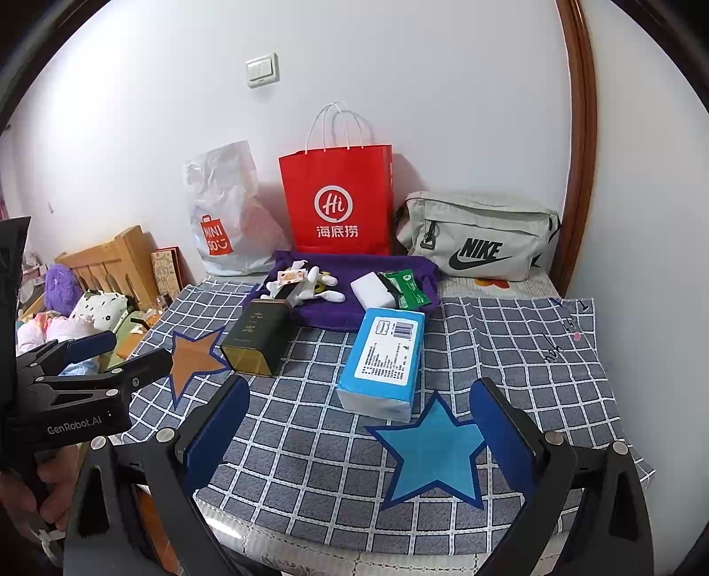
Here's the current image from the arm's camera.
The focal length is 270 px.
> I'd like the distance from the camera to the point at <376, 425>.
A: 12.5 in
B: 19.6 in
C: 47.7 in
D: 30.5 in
A
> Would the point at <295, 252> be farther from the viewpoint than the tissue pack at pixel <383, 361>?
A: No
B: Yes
B
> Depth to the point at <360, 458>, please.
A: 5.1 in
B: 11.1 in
B
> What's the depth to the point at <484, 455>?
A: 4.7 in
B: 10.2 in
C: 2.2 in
B
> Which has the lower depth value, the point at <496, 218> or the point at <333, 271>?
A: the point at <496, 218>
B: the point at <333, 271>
A
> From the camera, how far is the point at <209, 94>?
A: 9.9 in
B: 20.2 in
B
